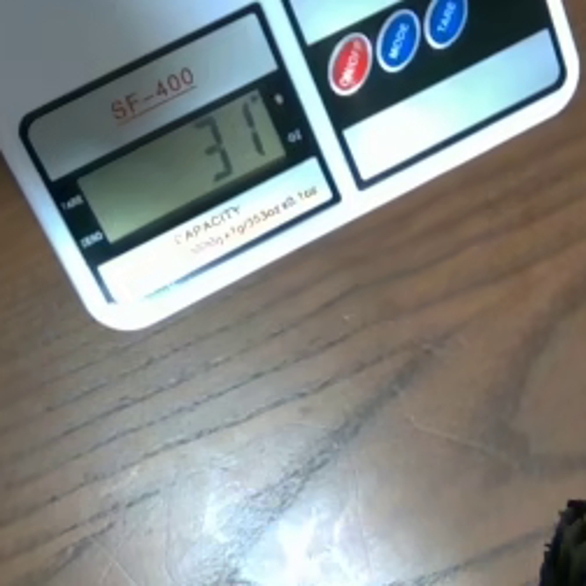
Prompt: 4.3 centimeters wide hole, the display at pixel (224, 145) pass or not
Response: yes

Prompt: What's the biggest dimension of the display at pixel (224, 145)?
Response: 5.0 centimeters

